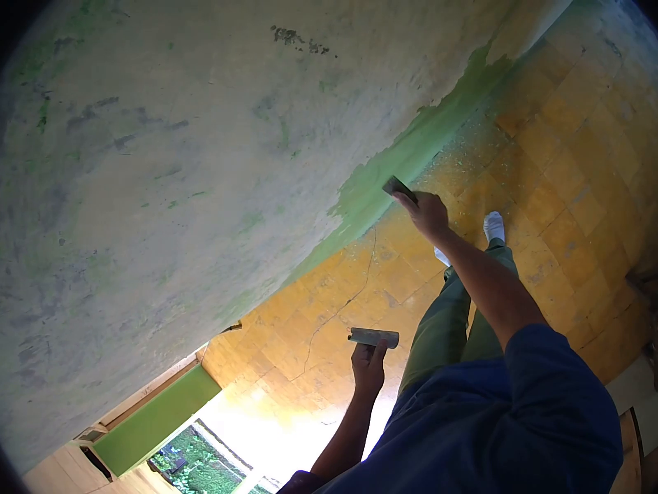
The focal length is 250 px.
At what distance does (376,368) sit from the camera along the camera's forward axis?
1.356 feet

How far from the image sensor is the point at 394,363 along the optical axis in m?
1.446

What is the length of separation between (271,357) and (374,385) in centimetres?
187.2

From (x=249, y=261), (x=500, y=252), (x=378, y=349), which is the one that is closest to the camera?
(x=249, y=261)

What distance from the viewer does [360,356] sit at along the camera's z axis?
1.412ft

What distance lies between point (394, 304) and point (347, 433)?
0.998m

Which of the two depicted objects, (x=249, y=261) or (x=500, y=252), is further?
(x=500, y=252)

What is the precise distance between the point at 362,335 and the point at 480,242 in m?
0.889

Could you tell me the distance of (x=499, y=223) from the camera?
0.920m

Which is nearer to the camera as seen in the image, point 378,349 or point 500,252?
point 378,349

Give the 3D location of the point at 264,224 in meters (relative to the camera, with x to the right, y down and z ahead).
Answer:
(-0.084, -0.029, 0.320)

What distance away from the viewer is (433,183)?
1055 mm

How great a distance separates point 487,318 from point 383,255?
96.7 cm

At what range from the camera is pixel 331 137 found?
27.2 centimetres

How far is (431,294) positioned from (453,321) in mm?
508

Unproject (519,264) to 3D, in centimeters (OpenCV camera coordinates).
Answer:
(89.8, 7.2, 94.4)

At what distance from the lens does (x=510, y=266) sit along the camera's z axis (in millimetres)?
767

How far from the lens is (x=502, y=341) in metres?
0.276

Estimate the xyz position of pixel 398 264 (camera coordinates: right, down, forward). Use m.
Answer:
(0.355, 0.088, 1.259)

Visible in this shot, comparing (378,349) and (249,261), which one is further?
(378,349)

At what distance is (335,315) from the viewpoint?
5.104 ft

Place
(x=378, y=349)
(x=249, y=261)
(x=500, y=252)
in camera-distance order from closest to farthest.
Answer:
(x=249, y=261), (x=378, y=349), (x=500, y=252)

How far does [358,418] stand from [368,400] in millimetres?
42
